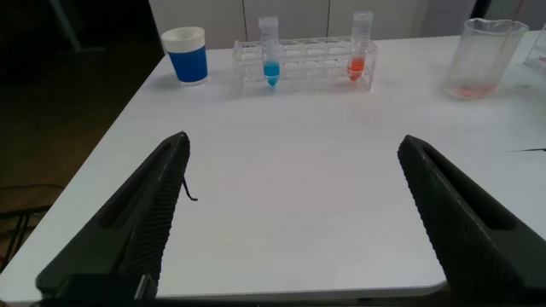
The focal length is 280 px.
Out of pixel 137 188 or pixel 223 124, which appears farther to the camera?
pixel 223 124

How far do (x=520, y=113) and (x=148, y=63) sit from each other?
9.071 feet

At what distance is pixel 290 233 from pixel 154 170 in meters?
0.215

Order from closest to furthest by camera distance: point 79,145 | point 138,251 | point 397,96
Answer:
1. point 138,251
2. point 397,96
3. point 79,145

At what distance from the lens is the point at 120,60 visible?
8.797ft

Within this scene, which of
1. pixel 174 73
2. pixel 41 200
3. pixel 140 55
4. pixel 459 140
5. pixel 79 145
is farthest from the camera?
pixel 140 55

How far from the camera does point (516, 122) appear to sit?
396 mm

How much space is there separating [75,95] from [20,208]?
3.909ft

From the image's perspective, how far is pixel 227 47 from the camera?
4.457 feet

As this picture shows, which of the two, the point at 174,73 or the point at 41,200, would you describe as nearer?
the point at 174,73

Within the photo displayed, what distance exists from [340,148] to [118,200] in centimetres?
32.8

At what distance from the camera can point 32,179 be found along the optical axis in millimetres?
1491

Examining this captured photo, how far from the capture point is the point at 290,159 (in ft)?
1.188

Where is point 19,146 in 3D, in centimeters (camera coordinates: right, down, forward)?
(-157.9, -3.9, 173.3)

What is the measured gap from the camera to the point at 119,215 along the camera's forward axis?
7.6 centimetres

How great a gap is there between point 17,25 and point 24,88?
25.62 inches

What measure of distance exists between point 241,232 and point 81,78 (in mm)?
2795

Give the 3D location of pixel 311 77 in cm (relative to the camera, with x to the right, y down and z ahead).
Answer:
(7.7, -13.1, 48.0)

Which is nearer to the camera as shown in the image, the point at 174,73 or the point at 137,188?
the point at 137,188

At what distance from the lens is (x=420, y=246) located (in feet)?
0.859

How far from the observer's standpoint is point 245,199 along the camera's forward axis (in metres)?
0.318

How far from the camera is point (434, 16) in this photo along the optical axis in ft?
4.007

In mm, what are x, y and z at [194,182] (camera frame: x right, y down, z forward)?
(-92, 37, 343)
